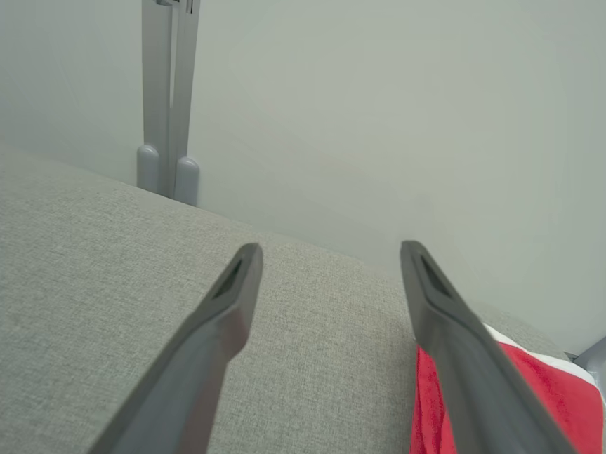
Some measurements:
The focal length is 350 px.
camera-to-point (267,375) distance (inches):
9
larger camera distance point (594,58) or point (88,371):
point (594,58)
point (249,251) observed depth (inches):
4
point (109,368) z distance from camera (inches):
8
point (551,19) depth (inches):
16
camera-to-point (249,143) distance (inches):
23
